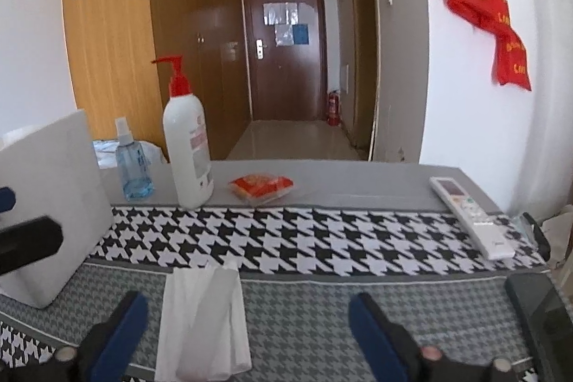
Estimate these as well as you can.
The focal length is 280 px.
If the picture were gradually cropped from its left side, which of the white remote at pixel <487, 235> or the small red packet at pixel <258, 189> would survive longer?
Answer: the white remote
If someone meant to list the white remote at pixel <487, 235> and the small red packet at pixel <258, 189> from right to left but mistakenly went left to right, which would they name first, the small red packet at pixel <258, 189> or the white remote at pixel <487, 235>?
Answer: the small red packet
